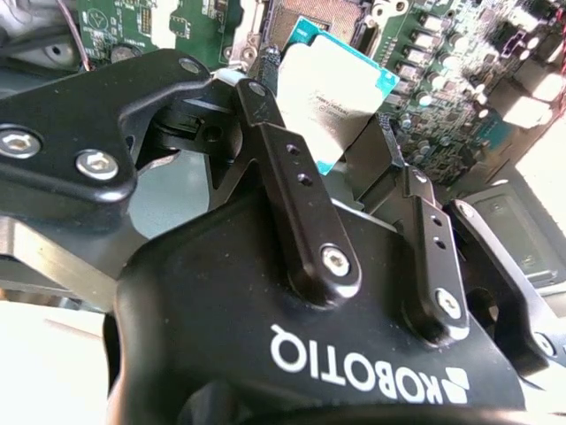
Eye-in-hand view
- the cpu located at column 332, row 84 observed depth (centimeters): 12.8
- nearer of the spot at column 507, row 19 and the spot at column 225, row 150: spot at column 225, row 150
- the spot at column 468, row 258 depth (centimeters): 10.5
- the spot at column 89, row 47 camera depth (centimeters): 23.1
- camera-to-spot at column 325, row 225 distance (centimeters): 6.7
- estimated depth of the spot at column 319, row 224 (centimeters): 6.7
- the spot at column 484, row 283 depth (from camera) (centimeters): 9.8
